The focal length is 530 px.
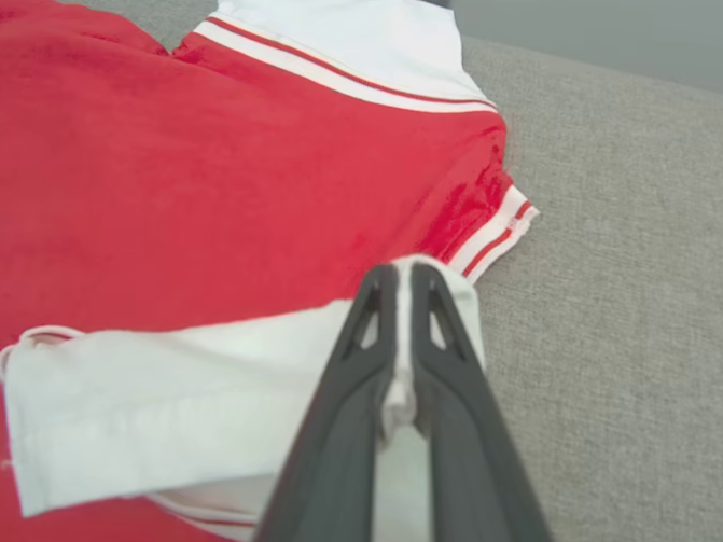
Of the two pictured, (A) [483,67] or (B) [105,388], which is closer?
(B) [105,388]

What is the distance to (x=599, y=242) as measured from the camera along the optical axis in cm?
22.1

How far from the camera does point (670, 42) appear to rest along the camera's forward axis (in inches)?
19.85

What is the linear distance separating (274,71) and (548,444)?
209mm

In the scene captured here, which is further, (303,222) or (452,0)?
(452,0)

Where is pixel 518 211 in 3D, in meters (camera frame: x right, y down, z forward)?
(0.067, -0.025, 0.218)

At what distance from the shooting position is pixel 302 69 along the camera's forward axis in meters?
0.261

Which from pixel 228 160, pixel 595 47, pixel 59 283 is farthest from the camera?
pixel 595 47

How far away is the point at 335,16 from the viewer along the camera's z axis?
0.922 feet

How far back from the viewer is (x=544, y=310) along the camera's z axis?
20.5cm

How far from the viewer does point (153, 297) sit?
0.676 ft

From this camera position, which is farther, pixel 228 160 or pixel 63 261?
pixel 228 160

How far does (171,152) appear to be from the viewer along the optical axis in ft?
0.791

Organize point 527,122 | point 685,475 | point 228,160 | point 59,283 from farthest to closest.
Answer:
point 527,122, point 228,160, point 59,283, point 685,475

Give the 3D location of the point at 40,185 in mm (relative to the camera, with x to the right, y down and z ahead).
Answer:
(-136, -36, 232)

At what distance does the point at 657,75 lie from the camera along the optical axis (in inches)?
21.24

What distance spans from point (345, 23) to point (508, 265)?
0.532ft

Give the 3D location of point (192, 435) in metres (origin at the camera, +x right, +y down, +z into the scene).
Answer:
(-0.036, 0.036, 0.119)

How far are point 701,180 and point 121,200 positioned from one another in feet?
0.882

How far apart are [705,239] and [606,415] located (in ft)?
0.332

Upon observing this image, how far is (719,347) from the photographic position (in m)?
0.199

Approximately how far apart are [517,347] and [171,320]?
13.0 cm

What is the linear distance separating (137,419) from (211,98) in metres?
0.181
